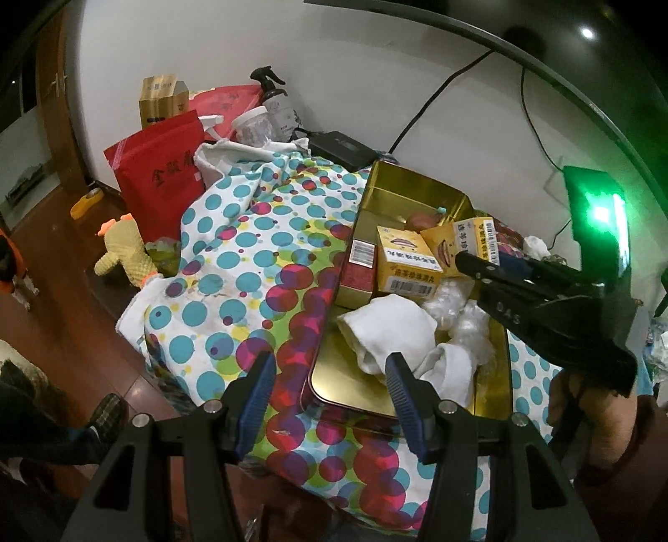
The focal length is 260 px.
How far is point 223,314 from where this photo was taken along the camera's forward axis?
209 millimetres

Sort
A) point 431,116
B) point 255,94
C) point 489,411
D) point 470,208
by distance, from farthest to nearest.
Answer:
point 255,94 > point 431,116 > point 470,208 > point 489,411

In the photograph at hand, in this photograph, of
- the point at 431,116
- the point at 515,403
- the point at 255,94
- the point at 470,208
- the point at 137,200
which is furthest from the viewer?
the point at 255,94

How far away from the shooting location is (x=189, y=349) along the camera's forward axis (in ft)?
0.600

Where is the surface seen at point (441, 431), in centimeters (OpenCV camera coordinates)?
(3.5, 4.5, 6.6)

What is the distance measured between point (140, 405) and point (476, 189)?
42.30 inches

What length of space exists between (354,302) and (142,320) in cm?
32.4

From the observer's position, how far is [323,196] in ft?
1.115

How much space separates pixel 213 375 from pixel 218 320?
0.163 feet

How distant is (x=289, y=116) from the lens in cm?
41.5

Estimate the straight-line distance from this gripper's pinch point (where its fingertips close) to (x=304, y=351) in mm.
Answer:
78

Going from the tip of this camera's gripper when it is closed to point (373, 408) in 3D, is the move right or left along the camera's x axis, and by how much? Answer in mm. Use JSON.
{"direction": "right", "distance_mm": 34}

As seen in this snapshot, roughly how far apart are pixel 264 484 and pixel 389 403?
609mm

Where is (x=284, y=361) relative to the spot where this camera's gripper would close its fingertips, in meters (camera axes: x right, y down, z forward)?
(-0.036, 0.024, 0.065)

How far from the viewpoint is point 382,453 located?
0.529ft

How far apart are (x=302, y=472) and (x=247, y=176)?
353 mm

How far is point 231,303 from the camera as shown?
0.217 m

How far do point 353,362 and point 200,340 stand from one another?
0.420 ft

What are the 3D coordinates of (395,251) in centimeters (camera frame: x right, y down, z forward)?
(5.8, -3.2, 21.8)

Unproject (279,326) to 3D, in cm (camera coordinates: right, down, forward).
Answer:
(-4.3, 3.3, 21.4)

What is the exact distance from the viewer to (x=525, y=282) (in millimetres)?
131

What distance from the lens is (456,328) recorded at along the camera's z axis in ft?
0.676

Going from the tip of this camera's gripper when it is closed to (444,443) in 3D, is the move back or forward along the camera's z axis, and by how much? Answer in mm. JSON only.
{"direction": "back", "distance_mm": 71}

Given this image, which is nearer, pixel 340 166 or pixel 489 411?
pixel 489 411

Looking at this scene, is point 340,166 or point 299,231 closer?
point 299,231

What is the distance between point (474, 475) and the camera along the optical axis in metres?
0.044
